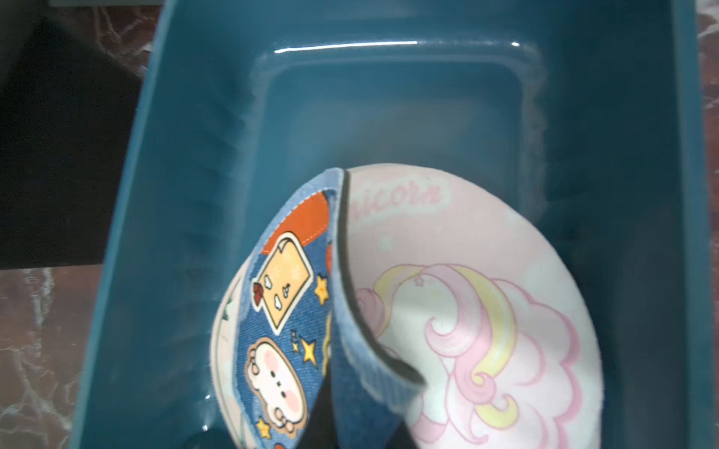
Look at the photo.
lateral move to align with the pink unicorn coaster @ (473, 306) (inches; positive means right) = 2.4
approach-axis distance from the gripper tips to the pink unicorn coaster @ (473, 306) (inches) = 1.4
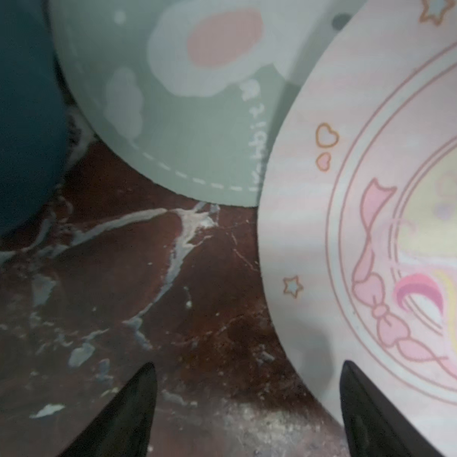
lateral move to align with the bent pink round coaster @ (437, 210) (inches; positive means right) = 2.8
approach-axis distance from the gripper tips to the bent pink round coaster @ (437, 210) (inches) = 1.0
